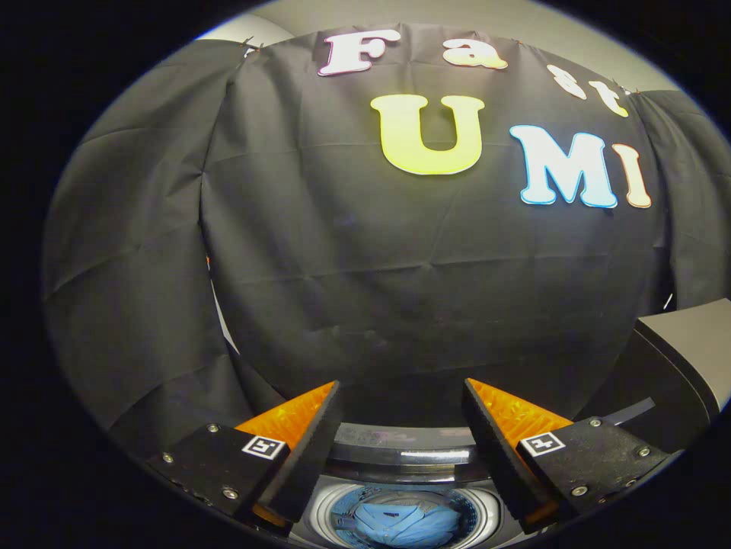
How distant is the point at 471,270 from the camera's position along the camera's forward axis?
2.099 feet

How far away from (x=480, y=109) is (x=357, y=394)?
111.8 cm

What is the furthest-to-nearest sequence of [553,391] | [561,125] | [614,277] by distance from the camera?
1. [553,391]
2. [614,277]
3. [561,125]

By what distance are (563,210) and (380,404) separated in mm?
949

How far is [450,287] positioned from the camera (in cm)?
65.7

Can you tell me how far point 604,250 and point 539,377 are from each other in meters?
0.588

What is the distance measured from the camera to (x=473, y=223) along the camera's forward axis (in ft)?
2.006

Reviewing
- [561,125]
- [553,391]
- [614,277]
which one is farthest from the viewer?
[553,391]

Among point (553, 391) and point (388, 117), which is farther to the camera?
point (553, 391)

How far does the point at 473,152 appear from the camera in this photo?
56.5 cm

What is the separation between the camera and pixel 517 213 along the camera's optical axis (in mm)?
583

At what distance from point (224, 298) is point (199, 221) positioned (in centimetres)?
24.5

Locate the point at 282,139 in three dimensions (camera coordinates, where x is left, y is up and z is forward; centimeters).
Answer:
(24.0, 41.2, 55.6)

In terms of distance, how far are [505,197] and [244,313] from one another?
2.647 feet

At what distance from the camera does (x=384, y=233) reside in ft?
2.074

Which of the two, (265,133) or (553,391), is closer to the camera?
(265,133)

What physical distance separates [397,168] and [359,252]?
0.273 metres

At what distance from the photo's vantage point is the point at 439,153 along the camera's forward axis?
1.902 ft

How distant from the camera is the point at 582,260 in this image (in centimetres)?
55.6

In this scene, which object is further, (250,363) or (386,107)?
(250,363)

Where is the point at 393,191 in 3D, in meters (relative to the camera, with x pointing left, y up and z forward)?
(-0.066, 0.247, 0.615)

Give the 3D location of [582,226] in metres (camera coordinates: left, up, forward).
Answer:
(-0.645, 0.183, 0.530)

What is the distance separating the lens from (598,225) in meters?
0.508
